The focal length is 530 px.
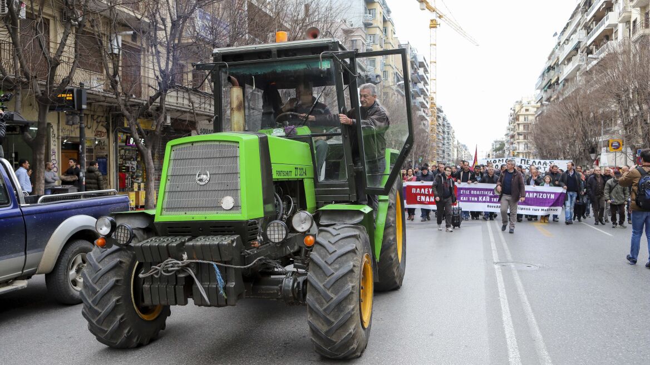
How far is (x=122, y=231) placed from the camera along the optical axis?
15.4 ft

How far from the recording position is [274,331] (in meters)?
5.48

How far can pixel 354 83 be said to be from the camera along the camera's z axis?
593 centimetres

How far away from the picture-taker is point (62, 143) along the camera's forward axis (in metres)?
18.4

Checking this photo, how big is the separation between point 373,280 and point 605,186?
14.2 m

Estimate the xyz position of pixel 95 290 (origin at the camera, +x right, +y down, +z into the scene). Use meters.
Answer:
(-2.00, 0.94, 4.62)

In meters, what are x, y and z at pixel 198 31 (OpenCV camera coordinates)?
(-3.87, -4.60, 16.22)

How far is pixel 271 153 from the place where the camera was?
4.96 m

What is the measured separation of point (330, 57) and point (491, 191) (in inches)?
559

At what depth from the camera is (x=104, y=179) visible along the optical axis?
19734 millimetres

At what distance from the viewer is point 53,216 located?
667 centimetres

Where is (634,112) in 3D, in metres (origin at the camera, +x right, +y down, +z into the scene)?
(16.16, -3.68, 27.73)

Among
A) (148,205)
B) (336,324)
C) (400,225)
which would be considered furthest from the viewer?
(148,205)

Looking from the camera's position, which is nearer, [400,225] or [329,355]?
[329,355]

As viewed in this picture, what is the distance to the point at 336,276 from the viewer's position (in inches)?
172

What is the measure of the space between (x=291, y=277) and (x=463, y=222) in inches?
567

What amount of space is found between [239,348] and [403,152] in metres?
3.15

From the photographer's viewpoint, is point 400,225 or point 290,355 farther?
point 400,225

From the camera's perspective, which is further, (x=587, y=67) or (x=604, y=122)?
(x=587, y=67)

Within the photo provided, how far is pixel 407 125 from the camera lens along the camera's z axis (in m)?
6.49

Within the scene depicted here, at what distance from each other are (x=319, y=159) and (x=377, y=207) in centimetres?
115

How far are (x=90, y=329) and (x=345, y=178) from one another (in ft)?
9.63

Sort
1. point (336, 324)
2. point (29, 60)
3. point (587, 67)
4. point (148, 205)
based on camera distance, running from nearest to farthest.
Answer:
point (336, 324) → point (29, 60) → point (148, 205) → point (587, 67)
